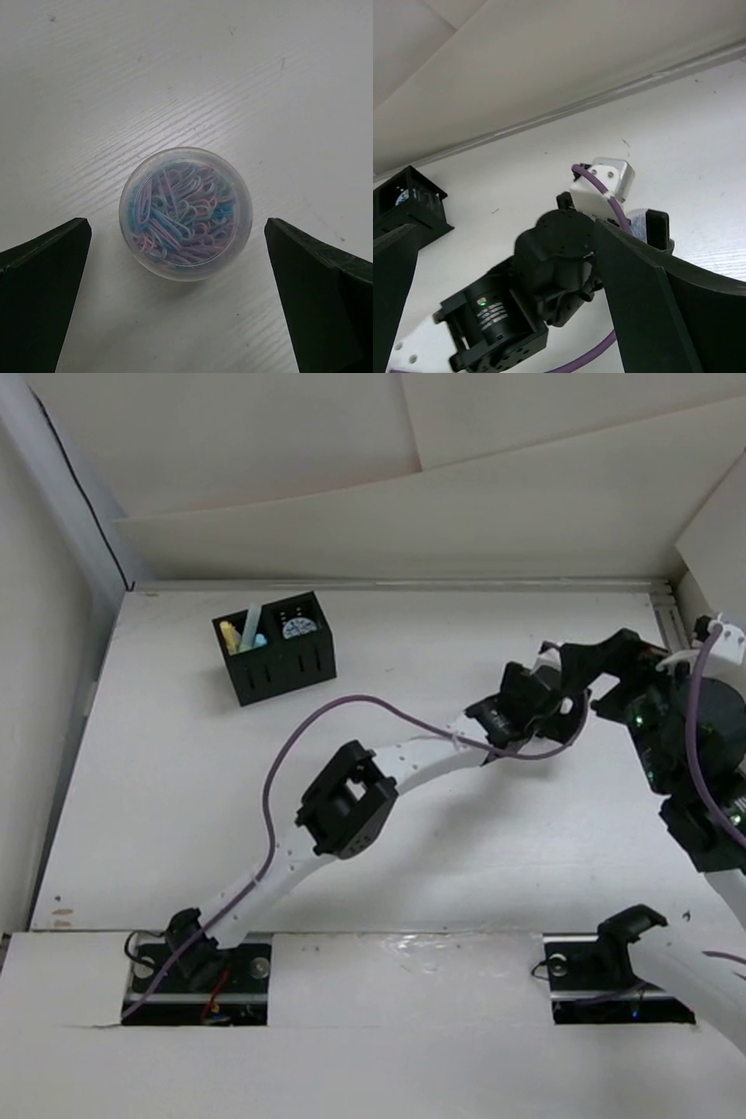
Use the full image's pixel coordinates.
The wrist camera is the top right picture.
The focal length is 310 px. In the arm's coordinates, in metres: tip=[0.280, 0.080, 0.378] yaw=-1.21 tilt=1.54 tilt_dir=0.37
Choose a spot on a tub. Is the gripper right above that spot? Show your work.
Tub: pixel (640, 224)
Where the gripper would land: (640, 351)
Error right in the picture ~ 0.051 m
Error up in the picture ~ 0.096 m
Picture right, in the arm's axes = (cos(yaw), sin(yaw)) = (cos(-1.21), sin(-1.21)) = (0.353, -0.936)
Picture up, in the arm's axes = (-sin(yaw), cos(yaw)) = (0.936, 0.353)
Move = error right * picture right + error up * picture up = 0.051 * (0.353, -0.936) + 0.096 * (0.936, 0.353) = (0.108, -0.014) m
Goal = tip + move = (0.280, 0.080) + (0.108, -0.014) = (0.388, 0.066) m
Length of the move = sqrt(0.108**2 + (-0.014)**2) = 0.109 m
Lined up (within 0.02 m)? 0.109 >= 0.02, so no
